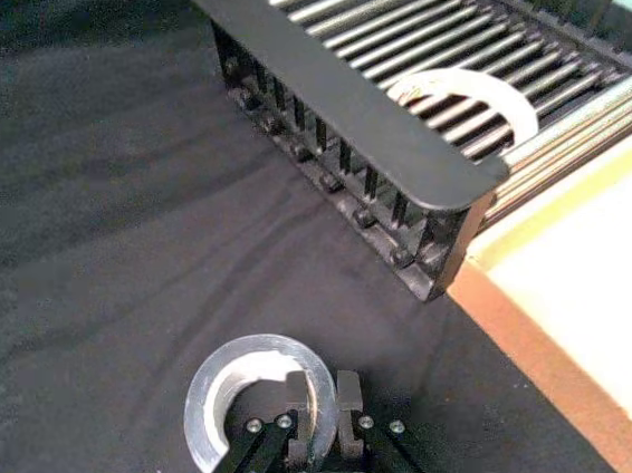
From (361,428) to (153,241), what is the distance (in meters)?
0.165

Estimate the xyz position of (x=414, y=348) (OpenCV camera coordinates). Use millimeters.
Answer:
(48, 55, 212)

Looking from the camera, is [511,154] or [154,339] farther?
[154,339]

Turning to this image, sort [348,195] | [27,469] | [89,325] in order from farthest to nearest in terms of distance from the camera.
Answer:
[348,195] > [89,325] > [27,469]

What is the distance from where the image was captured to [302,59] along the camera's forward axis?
20.6 centimetres

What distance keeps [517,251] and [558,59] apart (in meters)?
0.172

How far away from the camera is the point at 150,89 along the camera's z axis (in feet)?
1.115

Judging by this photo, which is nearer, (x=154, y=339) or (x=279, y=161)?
(x=154, y=339)

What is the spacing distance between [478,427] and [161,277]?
0.579 feet

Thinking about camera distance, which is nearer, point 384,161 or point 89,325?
point 384,161

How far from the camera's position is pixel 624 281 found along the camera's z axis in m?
0.228

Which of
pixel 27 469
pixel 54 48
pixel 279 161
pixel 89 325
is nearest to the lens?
pixel 27 469

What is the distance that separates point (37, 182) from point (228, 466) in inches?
9.65

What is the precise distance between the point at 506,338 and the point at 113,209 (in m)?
0.235

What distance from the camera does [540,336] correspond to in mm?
180

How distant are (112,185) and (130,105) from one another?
8.1cm

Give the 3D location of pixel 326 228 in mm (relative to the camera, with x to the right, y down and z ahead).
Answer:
(6, -5, 256)

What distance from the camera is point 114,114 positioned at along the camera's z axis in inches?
12.80

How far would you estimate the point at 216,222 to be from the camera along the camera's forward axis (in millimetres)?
262

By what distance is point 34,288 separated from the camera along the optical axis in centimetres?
24.1

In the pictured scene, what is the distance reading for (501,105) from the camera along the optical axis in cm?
28.5

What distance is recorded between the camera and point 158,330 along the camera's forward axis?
224 millimetres

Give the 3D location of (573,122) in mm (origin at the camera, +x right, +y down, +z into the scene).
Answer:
(109, -48, 189)
